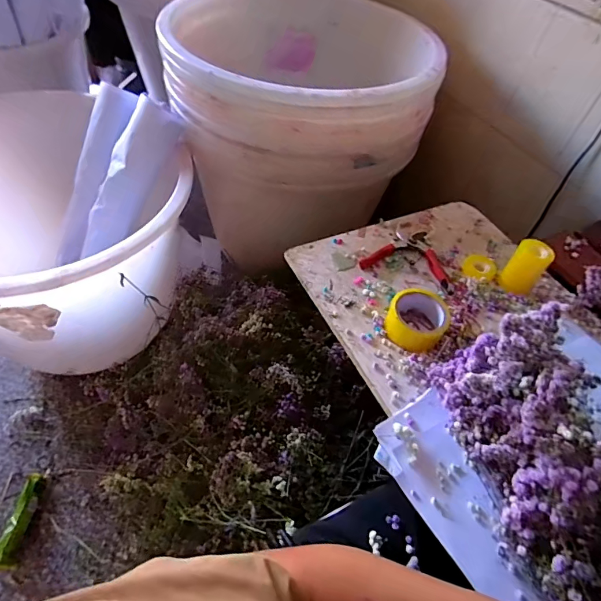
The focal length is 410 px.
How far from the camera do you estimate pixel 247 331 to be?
934 millimetres

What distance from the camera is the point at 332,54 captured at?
139.9 centimetres

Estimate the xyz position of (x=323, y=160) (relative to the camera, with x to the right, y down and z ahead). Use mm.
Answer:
(56, -337, 991)

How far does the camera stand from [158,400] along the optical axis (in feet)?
3.34

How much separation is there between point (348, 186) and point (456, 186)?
21.16 inches

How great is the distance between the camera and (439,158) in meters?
1.43

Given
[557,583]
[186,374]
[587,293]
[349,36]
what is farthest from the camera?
[349,36]

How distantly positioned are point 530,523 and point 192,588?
0.41 metres

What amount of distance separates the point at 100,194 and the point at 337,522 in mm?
943

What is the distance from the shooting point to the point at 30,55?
136.6 centimetres

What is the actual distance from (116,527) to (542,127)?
4.977 ft

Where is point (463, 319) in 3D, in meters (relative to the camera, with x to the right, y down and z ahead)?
(0.292, 0.034, 0.735)

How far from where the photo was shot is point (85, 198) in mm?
1068

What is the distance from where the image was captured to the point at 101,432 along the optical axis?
111.5cm

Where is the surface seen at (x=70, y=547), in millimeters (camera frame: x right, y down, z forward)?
(-555, 595, 980)

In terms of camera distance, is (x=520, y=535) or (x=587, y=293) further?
(x=587, y=293)

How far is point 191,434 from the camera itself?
0.91 m

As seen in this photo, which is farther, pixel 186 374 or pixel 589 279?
pixel 186 374

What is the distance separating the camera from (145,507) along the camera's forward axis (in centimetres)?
91.7

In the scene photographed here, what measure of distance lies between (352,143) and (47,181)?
1.01 m

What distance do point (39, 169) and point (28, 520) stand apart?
3.318ft

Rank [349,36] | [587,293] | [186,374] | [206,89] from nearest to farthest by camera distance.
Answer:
[587,293] < [206,89] < [186,374] < [349,36]

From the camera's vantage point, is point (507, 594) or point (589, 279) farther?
point (589, 279)
